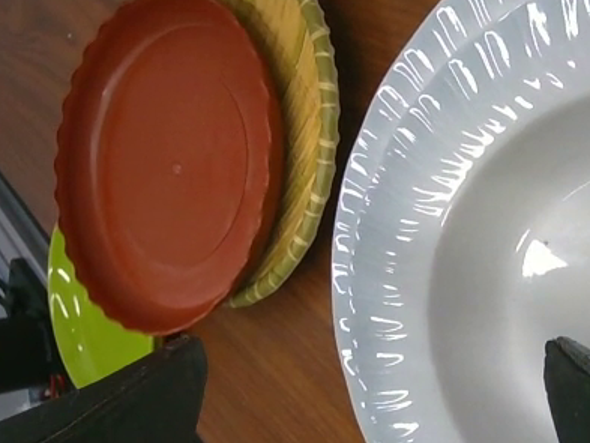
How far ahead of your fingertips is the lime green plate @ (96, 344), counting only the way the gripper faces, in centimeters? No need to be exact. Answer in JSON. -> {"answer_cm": 15}
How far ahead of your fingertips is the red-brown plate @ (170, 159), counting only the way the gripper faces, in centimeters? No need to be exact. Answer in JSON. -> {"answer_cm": 17}
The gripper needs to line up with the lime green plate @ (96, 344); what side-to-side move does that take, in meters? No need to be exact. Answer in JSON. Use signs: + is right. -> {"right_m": -0.20}
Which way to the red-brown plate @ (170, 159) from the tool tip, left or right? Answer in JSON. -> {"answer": "left"}
